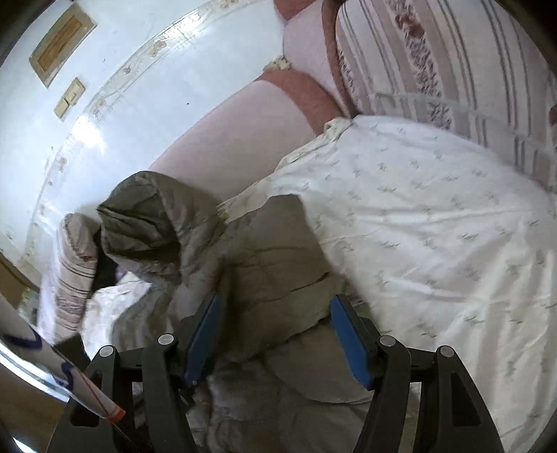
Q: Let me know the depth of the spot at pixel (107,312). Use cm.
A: 51.4
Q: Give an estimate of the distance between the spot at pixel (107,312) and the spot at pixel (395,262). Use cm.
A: 79.9
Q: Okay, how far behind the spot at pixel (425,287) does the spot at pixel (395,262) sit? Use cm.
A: 3.8
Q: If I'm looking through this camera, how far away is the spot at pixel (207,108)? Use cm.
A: 64.8
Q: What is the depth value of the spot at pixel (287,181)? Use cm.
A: 43.8
